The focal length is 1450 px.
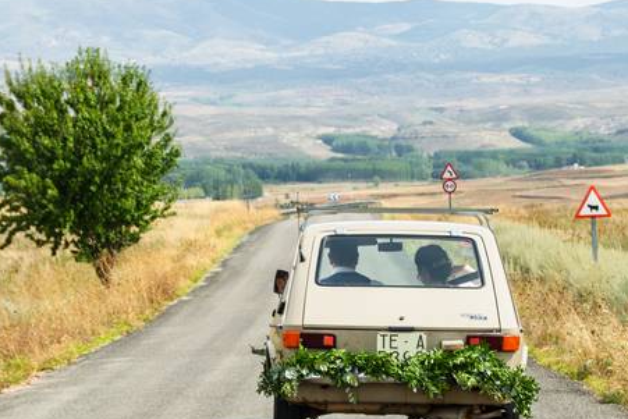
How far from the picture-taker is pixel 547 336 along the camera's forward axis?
19.9 meters

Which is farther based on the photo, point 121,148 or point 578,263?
point 121,148

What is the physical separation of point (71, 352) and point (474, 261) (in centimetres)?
1069

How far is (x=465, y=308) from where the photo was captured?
10.4 m

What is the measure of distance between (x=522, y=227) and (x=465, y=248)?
102ft

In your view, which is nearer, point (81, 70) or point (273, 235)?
point (81, 70)

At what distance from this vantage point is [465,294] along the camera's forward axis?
10.5 meters

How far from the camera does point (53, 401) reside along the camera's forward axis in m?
15.0

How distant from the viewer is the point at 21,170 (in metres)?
32.5

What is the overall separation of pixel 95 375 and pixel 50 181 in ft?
50.3

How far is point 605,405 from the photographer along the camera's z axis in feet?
45.2

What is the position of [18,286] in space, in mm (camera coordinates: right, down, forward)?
(-6048, 1570, 29986)

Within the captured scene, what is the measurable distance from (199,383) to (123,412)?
2470 mm

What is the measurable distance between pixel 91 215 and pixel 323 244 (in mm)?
23237

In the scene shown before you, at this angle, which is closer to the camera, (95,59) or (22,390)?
(22,390)

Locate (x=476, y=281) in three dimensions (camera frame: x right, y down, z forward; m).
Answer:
(1.20, 0.53, 10.67)

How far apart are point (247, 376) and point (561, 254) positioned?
12280mm

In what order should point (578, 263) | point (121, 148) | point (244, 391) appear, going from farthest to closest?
point (121, 148) > point (578, 263) > point (244, 391)

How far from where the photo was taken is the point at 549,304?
21931 millimetres

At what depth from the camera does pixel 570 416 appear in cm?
1300

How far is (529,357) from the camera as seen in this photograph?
61.7 ft

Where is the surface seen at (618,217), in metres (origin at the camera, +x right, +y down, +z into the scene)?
(11.21, 0.31, 53.01)

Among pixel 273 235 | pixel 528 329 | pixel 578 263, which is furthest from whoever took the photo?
pixel 273 235
